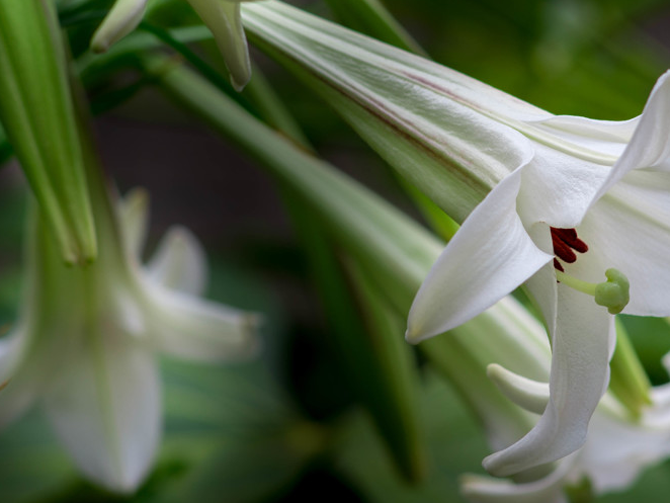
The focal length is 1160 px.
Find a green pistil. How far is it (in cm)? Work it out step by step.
Location: (602, 290)
Edge pixels: (556, 276), (630, 296)
Span in pixels = √((630 - 556)² + (296 - 276)²) = 77 px
Physical span ≈ 2.0 cm
Depth = focal length · physical span / span in pixels = 1160 · 2.0 / 77 = 30.1 cm
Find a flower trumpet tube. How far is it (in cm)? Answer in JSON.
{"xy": [556, 203], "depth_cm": 30.8}
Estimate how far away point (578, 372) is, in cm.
30.0
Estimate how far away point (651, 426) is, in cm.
38.7
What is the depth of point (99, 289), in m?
0.41
